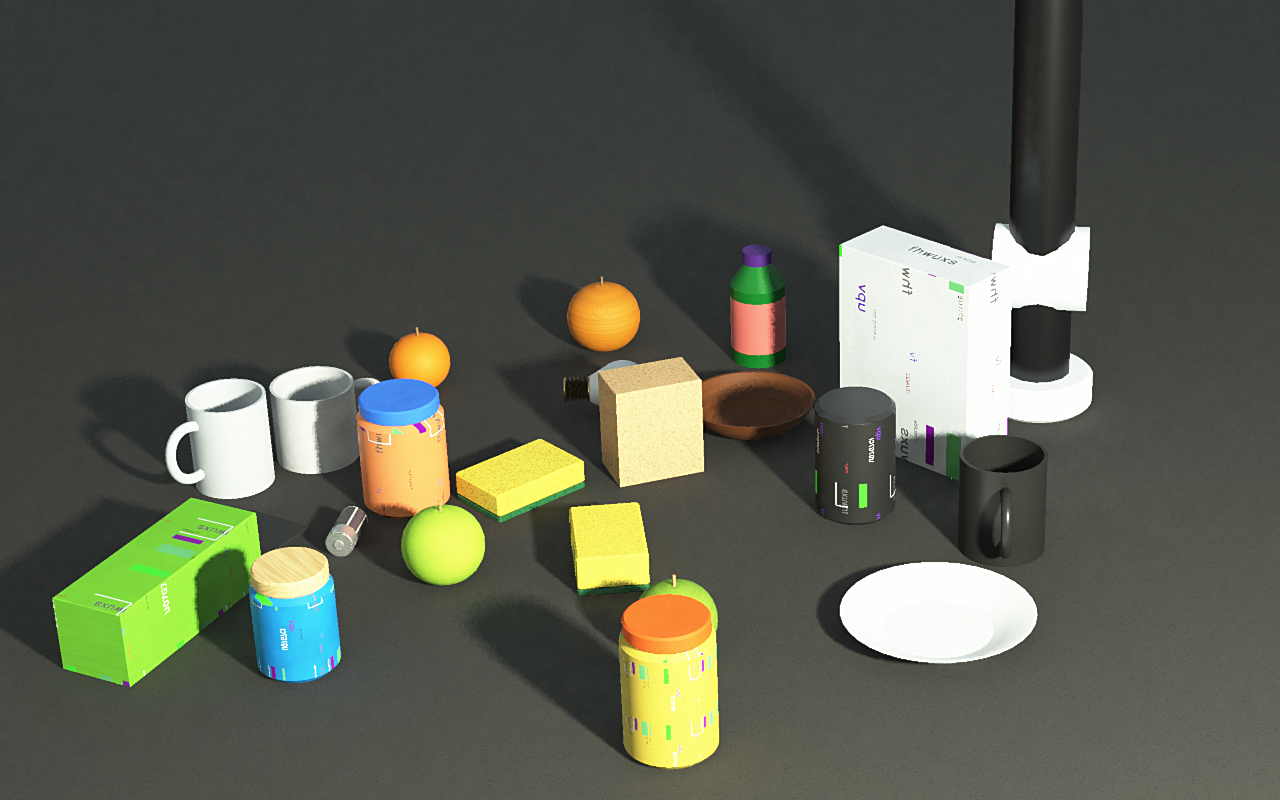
**What's the as-the-crow-flies distance from the jar at (402, 448) to the sponge at (609, 549)?
(a) 0.89m
(b) 0.46m
(c) 0.24m**
(c) 0.24m

**What's the as-the-crow-flies distance from the mug at (1002, 500) to pixel (1011, 341)?
(a) 0.34m
(b) 0.55m**
(a) 0.34m

**What's the as-the-crow-flies distance from pixel (353, 545) to pixel (1096, 252)?
(a) 1.01m
(b) 2.11m**
(a) 1.01m

